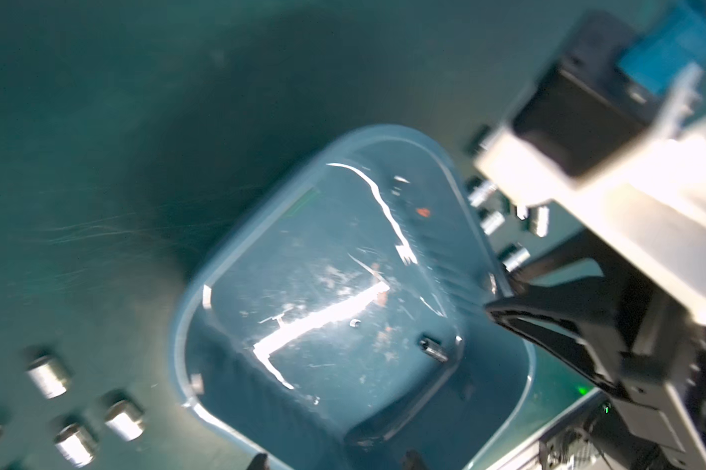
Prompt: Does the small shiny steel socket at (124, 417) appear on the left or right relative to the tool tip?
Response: left

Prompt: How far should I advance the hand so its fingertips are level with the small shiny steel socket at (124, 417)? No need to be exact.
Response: 3 inches

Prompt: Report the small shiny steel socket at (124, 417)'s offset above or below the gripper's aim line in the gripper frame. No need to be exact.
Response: down 3 inches

